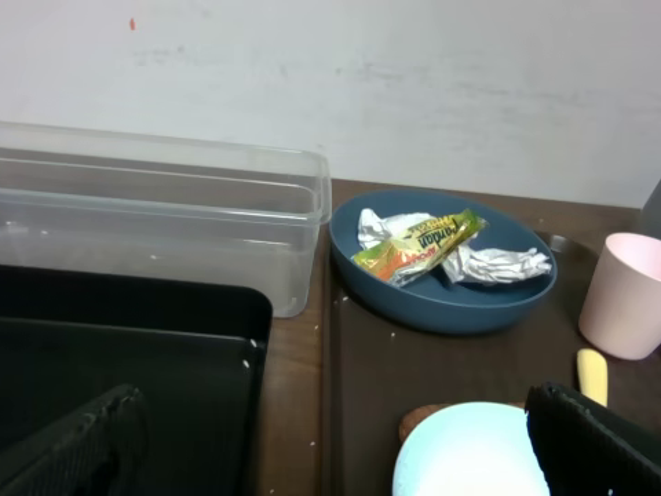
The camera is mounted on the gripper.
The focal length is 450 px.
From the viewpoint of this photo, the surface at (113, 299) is 32.2 cm away.
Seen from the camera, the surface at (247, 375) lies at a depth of 30.7 cm.
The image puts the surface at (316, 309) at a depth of 37.7 cm.
